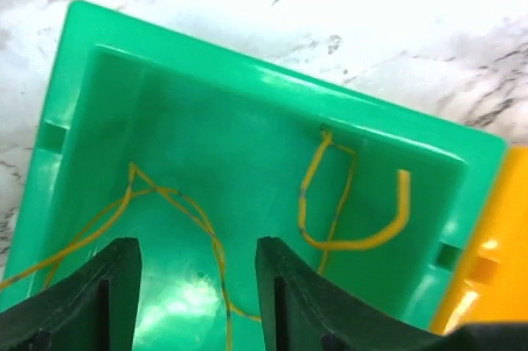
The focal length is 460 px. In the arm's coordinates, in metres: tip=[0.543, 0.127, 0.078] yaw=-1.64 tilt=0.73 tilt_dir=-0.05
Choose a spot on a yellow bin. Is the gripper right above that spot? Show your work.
Yellow bin: pixel (522, 279)
Going straight down, the gripper lands at: (204, 215)
Offset right in the image ≈ 0.146 m
Offset up in the image ≈ -0.033 m
Image right, in the arm's axes = (cos(yaw), sin(yaw)) = (cos(-1.64), sin(-1.64)) = (-0.069, -0.998)
Image up, in the arm's axes = (-sin(yaw), cos(yaw)) = (0.998, -0.069)
Move = offset right * image right + offset up * image up = 0.146 * (-0.069, -0.998) + (-0.033) * (0.998, -0.069) = (-0.043, -0.143) m
New position = tip + move = (0.543, 0.127) + (-0.043, -0.143) = (0.500, -0.016) m
Length of the move = sqrt((-0.043)^2 + (-0.143)^2) = 0.149 m
Lined up (within 0.02 m)? 0.149 >= 0.02, so no
